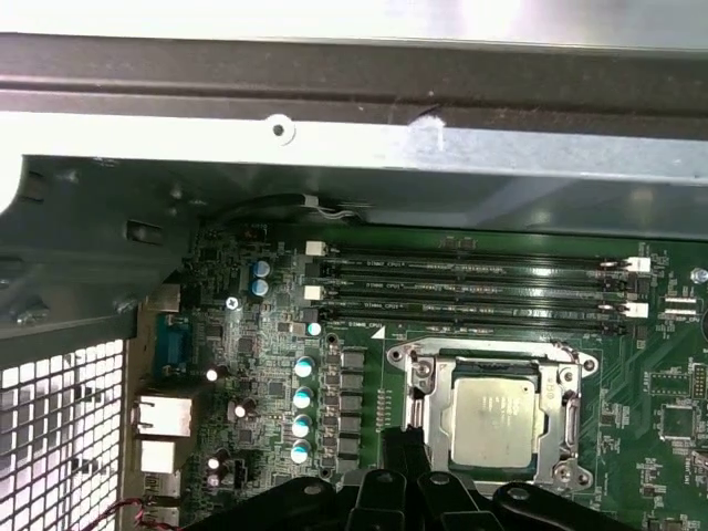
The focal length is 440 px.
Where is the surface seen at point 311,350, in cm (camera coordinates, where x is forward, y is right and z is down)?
(21.6, -2.0, 3.7)

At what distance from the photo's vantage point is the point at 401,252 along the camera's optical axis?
0.214 m

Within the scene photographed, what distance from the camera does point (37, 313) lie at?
105 mm

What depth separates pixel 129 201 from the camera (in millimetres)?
125

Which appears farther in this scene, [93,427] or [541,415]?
[541,415]

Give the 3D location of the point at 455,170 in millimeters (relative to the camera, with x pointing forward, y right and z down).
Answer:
(68, 16, -16)

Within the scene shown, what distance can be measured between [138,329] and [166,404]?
0.114 feet

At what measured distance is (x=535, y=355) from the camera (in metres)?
0.211

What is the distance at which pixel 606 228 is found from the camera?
0.637ft

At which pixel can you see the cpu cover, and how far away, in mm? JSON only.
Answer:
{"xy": [424, 376], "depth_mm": 208}

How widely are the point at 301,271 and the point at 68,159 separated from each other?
12.6 cm

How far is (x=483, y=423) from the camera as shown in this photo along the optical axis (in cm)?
20.6

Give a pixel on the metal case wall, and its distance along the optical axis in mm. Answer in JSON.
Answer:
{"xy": [354, 143], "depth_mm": 68}

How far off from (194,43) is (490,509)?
0.110m

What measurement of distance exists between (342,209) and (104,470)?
14.3cm

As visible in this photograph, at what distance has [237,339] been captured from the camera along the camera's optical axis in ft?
0.711

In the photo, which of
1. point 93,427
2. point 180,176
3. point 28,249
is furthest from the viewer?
point 93,427

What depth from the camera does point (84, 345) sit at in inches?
6.07
